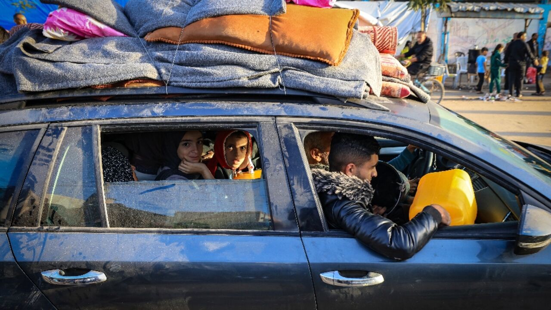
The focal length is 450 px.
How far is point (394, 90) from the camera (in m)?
2.348
